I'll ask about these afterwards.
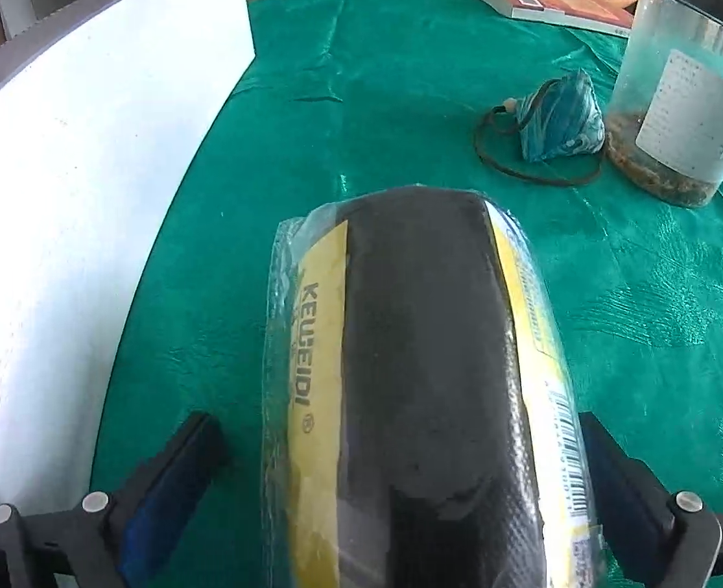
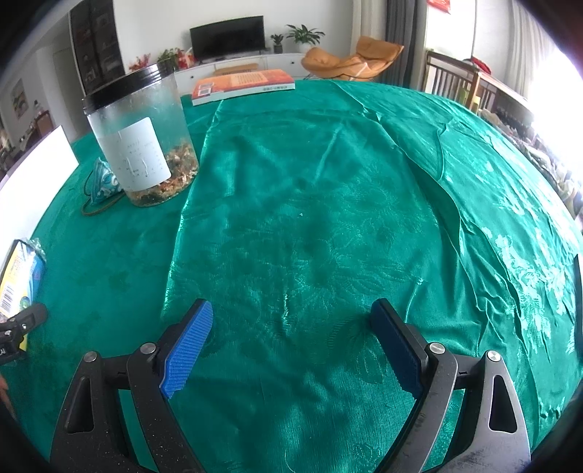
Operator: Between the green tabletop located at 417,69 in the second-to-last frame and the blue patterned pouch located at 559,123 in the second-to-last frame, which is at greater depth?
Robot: green tabletop
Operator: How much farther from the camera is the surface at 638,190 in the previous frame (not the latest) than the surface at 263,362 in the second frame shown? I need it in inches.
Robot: 2.5
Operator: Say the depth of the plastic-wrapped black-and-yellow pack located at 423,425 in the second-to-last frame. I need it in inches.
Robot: 2.5
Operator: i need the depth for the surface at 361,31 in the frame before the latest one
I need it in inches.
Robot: 11.6
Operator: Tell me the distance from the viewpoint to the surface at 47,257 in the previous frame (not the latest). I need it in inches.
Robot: 3.7
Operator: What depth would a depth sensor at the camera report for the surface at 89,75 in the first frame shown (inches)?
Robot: 3.9
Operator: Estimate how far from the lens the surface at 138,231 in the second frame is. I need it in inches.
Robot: 6.1
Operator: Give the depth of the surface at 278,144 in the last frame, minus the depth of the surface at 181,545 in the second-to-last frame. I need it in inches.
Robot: 5.1
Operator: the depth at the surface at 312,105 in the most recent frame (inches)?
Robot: 11.9
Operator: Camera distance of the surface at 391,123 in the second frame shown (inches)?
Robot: 10.3
